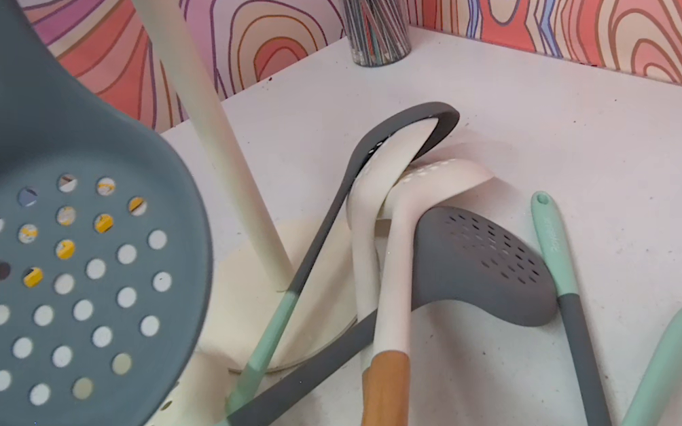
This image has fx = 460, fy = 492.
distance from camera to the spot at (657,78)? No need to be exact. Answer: 18 in.
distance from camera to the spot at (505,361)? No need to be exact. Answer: 10 in.
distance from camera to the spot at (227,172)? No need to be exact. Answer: 12 in.
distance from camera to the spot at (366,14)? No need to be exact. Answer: 23 in.
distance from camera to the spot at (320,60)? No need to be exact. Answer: 27 in.
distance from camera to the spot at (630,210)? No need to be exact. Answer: 13 in.
